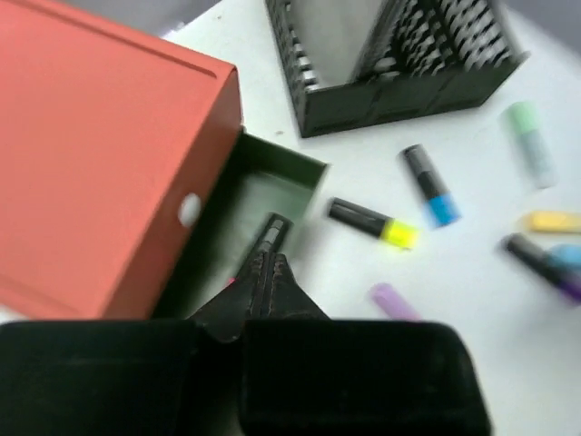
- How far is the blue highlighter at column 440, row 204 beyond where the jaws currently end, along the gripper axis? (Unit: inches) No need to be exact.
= 8
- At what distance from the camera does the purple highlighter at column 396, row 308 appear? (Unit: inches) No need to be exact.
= 16
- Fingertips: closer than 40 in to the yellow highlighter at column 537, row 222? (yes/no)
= yes
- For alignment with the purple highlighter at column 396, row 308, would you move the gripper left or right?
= right
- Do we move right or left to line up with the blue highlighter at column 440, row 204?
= right
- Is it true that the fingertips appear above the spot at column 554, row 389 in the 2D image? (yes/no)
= yes
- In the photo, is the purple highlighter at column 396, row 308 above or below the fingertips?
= below
